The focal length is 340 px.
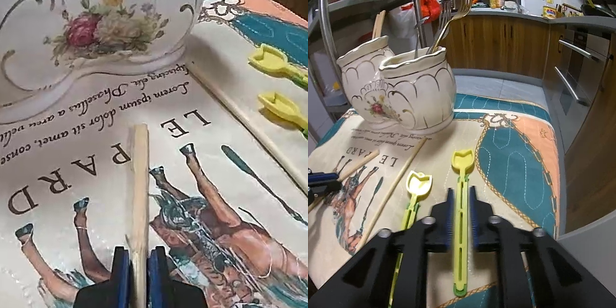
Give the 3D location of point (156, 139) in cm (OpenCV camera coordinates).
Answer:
(0.1, -0.7, 16.9)

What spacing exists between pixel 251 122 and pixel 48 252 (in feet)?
0.41

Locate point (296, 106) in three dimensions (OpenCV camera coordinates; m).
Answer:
(0.083, -0.029, 0.187)

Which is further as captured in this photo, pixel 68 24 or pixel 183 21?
pixel 183 21

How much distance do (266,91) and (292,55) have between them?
0.06m

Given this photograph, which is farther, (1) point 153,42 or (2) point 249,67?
(2) point 249,67

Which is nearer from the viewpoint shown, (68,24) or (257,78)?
(68,24)

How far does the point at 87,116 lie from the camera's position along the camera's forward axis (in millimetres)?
178

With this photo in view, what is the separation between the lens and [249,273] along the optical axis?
0.12 metres

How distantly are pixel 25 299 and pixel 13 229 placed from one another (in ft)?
0.10

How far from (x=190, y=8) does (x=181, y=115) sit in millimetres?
60

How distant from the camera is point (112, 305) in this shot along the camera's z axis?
83 millimetres

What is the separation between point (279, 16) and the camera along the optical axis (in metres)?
0.27

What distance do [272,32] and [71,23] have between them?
0.17 meters

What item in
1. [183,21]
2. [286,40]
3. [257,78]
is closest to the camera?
[183,21]

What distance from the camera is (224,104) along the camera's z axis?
0.630ft

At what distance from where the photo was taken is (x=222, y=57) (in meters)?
0.22

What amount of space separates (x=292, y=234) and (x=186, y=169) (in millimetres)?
57

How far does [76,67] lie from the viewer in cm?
18.1

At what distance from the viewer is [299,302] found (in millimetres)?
115

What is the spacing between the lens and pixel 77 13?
0.15 m

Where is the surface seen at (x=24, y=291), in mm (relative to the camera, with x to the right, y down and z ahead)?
(-49, 51, 114)

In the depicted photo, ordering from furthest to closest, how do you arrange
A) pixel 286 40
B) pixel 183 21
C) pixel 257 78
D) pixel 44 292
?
pixel 286 40, pixel 257 78, pixel 183 21, pixel 44 292
